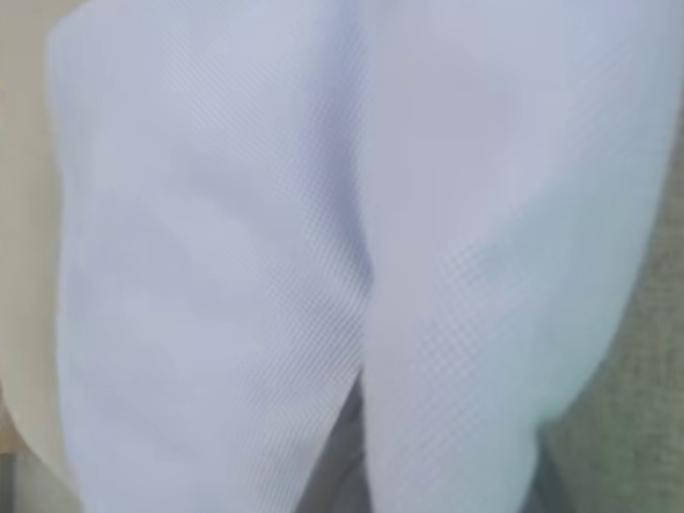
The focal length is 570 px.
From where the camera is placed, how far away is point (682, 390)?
0.281 feet

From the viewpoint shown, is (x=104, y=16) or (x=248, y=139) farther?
(x=104, y=16)

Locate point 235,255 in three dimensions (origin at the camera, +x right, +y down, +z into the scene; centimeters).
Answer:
(-2.1, 0.0, 11.9)

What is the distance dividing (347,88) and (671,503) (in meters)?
0.09

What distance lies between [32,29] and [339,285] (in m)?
0.33

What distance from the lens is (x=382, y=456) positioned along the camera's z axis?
0.07 m

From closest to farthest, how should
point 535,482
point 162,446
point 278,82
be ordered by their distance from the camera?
point 535,482 < point 278,82 < point 162,446

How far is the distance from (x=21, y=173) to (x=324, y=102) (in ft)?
1.00

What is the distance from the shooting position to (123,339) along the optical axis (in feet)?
0.48

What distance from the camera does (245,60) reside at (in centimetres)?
11.6

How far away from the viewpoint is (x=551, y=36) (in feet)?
0.24

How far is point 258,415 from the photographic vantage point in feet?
0.38

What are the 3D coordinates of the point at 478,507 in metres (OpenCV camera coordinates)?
(0.015, 0.028, 0.061)

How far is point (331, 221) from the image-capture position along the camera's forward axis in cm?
10.5

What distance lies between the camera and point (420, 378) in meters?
0.07

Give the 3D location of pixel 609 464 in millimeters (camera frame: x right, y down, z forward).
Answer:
(48, 37, 95)

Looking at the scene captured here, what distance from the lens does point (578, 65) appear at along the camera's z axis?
0.233 ft

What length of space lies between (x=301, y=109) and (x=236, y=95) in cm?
1.6

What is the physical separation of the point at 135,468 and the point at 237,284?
2.35 inches

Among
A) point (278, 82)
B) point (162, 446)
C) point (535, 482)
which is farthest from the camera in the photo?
point (162, 446)

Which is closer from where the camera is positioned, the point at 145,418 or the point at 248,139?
the point at 248,139

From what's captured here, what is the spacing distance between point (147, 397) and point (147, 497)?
0.080 ft
